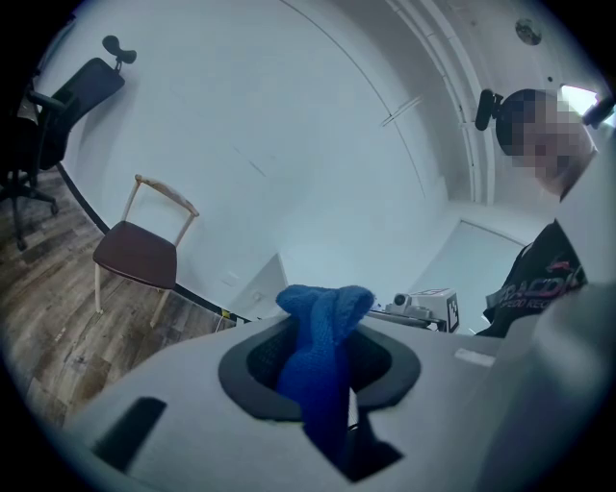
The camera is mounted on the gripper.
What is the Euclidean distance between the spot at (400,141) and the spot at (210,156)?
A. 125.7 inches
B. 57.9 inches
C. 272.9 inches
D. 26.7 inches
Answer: B. 57.9 inches
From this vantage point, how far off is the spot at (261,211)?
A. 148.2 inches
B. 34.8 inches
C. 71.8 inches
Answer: B. 34.8 inches
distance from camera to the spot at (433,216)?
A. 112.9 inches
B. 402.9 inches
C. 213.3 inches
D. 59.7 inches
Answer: D. 59.7 inches
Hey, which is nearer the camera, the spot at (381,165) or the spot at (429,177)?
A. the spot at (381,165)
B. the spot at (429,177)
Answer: A. the spot at (381,165)
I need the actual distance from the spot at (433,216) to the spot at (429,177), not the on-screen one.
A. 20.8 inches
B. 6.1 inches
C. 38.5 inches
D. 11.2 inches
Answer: A. 20.8 inches
